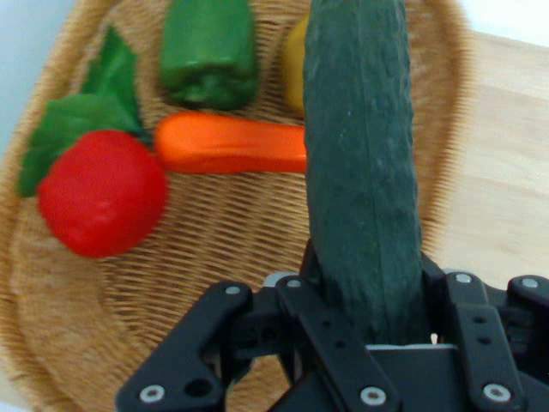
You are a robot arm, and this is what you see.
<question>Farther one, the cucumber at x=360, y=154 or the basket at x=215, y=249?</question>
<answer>basket</answer>
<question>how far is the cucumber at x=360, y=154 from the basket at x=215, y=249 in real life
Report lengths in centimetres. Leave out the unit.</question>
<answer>22.7</answer>
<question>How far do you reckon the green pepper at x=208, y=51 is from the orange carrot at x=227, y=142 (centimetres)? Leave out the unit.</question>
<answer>6.1</answer>
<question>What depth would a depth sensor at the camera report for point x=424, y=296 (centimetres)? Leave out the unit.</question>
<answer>15.4</answer>
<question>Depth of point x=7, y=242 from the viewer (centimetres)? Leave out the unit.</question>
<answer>31.8</answer>
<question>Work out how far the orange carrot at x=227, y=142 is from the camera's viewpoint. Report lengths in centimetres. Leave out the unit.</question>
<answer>35.2</answer>
